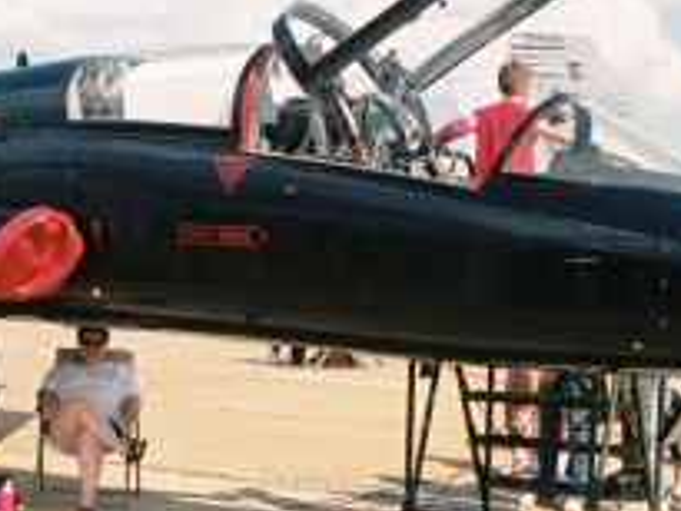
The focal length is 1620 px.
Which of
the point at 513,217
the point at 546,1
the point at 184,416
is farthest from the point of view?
the point at 184,416

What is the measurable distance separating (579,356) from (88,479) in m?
2.80

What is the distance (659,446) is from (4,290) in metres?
3.26

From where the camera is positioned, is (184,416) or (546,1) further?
(184,416)

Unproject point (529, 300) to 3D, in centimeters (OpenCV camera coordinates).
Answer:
(81, 19, 703)

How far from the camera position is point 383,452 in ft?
38.2

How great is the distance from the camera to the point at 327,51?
7.72 metres

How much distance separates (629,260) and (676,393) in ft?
17.0

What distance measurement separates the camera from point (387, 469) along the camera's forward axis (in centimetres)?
1080

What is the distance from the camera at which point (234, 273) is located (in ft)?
25.4

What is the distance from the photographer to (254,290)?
25.3ft

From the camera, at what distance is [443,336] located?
290 inches

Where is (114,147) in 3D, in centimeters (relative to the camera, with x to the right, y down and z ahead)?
(-117, -56, 833)

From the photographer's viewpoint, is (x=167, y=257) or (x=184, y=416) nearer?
(x=167, y=257)

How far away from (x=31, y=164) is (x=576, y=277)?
320 cm

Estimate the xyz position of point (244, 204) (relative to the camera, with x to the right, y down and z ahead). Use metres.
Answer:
(-0.46, -0.25, 7.73)

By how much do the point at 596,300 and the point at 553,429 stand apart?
1.62 m

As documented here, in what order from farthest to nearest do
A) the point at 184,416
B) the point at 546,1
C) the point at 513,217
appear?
the point at 184,416
the point at 546,1
the point at 513,217

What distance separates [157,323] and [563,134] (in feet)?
8.00

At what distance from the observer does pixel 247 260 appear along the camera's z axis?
25.3 ft

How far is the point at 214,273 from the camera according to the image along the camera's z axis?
25.7ft

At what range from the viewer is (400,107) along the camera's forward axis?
26.0ft

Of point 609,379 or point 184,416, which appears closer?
point 609,379
